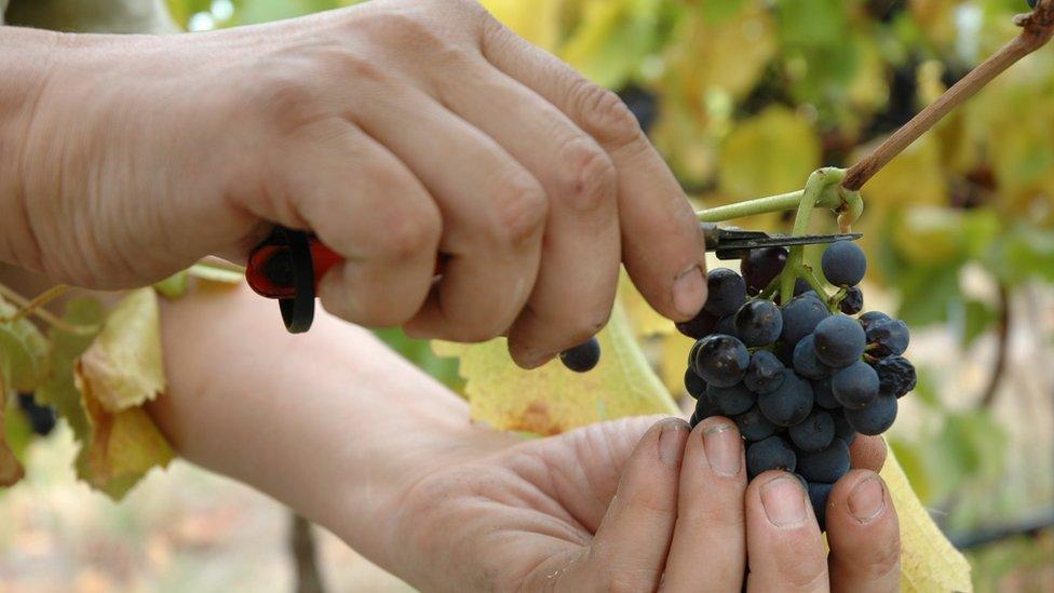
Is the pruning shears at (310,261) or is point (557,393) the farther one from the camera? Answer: point (557,393)
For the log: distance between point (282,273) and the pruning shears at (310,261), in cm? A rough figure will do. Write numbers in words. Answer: one centimetre
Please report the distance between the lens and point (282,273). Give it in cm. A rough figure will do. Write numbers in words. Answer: forty-eight centimetres
